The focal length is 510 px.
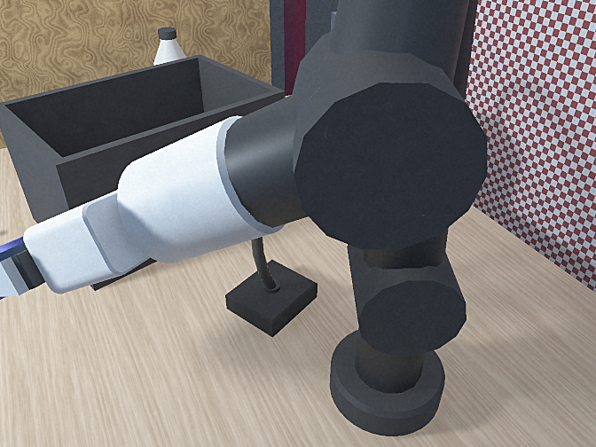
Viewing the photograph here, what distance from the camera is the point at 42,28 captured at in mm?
1046

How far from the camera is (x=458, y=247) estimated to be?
68.0cm

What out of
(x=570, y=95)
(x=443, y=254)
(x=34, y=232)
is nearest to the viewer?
(x=34, y=232)

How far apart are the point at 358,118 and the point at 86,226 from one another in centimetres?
16.2

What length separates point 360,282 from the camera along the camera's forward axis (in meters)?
0.392

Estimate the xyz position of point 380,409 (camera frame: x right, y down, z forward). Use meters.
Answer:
(0.072, 0.161, 0.441)

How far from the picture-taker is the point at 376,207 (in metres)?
0.224

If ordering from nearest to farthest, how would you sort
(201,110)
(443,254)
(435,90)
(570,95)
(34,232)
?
1. (435,90)
2. (34,232)
3. (443,254)
4. (570,95)
5. (201,110)

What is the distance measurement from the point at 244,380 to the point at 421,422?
6.83 inches

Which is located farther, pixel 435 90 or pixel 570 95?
pixel 570 95

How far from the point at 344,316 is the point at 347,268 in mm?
83

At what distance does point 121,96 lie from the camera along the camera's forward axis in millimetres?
726

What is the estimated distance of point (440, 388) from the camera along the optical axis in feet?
1.509

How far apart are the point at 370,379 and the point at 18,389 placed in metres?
0.338

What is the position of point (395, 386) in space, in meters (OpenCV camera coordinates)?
(0.086, 0.143, 0.449)

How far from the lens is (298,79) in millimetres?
266

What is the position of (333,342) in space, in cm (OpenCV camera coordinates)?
(3.8, 12.8, 54.7)

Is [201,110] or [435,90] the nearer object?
[435,90]

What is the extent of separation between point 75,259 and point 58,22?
951mm

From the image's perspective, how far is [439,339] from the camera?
0.394m

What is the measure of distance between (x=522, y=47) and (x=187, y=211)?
0.643 metres

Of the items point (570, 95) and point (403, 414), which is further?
point (570, 95)

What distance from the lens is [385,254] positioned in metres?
0.368
